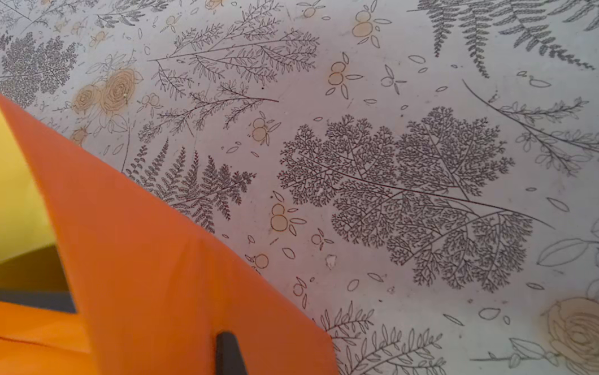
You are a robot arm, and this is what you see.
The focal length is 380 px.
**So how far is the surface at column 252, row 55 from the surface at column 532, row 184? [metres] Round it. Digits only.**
0.19

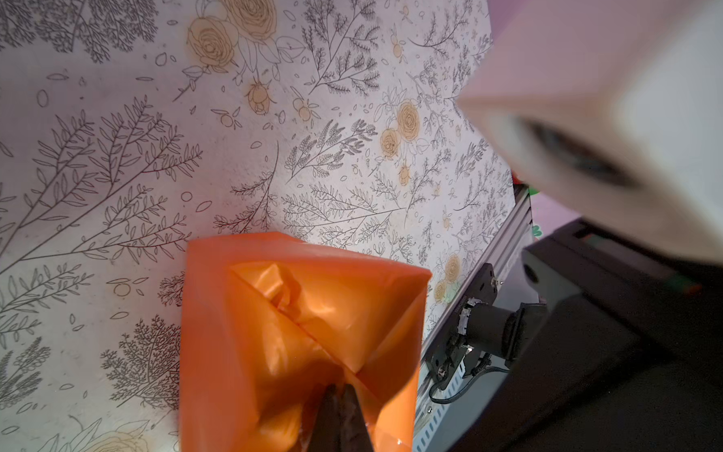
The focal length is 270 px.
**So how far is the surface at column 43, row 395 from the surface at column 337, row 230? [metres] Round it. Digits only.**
0.20

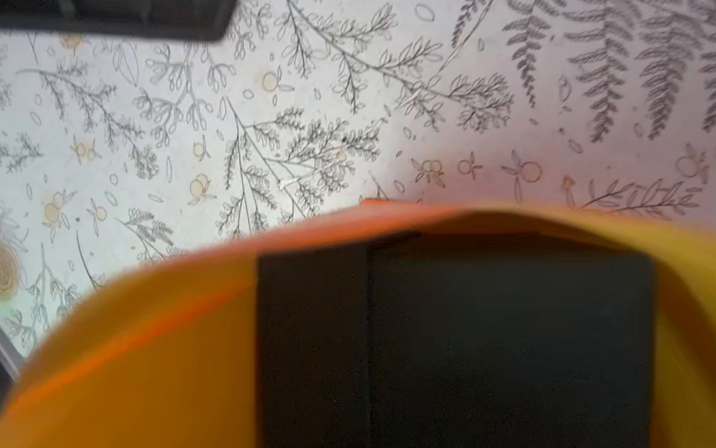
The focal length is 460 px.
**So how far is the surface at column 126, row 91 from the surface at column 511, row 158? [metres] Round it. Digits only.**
0.22

